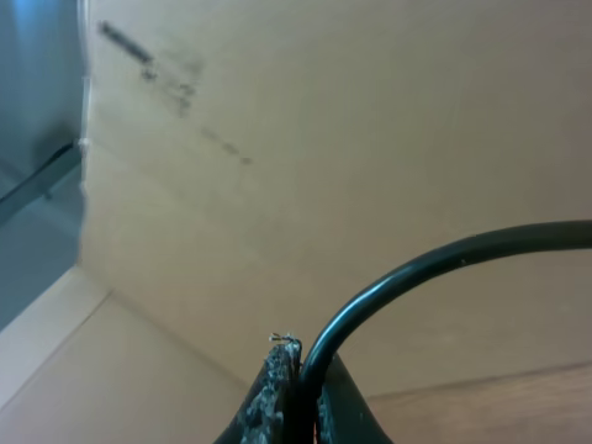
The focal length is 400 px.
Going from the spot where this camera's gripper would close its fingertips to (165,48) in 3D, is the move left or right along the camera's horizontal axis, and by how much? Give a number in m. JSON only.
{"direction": "left", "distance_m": 0.149}

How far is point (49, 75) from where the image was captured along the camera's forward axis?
2791 millimetres

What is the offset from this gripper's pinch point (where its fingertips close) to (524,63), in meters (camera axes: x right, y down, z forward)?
(0.175, -0.159, 0.208)

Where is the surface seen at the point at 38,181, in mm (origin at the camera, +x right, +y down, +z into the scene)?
(-2059, -322, 3292)

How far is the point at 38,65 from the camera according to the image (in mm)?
2690

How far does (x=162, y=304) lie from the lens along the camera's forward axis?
1022 millimetres

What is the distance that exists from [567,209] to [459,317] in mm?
234

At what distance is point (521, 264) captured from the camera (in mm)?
438

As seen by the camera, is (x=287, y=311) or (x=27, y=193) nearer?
(x=287, y=311)

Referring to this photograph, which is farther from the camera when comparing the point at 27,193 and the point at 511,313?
the point at 27,193

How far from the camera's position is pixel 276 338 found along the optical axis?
0.85 meters

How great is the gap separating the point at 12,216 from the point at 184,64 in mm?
3416

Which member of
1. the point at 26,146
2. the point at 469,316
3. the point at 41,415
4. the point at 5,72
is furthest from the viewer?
the point at 26,146

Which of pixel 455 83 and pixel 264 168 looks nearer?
pixel 455 83

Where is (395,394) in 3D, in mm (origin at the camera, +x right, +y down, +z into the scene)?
(199, 344, 792)

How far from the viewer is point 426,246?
482mm

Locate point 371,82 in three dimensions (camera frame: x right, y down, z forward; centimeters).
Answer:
(7.1, -13.0, 36.9)

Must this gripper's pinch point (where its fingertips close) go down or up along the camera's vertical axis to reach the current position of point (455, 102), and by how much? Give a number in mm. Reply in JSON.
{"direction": "up", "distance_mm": 140}

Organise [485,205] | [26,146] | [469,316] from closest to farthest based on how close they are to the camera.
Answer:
[485,205] → [469,316] → [26,146]

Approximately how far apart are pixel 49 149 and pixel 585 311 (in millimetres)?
3649

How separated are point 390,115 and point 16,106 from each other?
10.629 feet

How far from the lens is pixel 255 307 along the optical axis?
2.620 ft

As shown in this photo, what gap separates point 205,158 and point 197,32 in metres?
0.18

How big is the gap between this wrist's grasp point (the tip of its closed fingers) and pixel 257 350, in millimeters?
900

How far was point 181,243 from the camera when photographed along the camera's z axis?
29.69 inches

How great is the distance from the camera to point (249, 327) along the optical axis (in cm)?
87.7

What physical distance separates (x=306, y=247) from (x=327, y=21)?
0.32 meters
